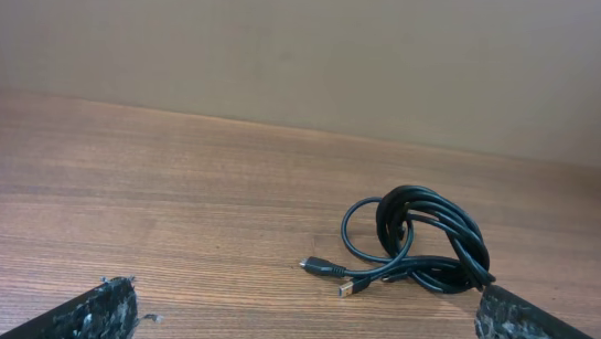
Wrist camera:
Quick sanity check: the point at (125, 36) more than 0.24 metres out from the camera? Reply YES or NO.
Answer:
YES
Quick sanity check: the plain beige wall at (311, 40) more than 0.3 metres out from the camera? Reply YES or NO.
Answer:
YES
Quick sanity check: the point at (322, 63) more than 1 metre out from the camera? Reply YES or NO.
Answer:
NO
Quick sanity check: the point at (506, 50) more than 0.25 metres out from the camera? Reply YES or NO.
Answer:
YES
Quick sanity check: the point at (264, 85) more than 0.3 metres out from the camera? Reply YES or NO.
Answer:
YES
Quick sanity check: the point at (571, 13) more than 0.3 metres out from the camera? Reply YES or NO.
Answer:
YES
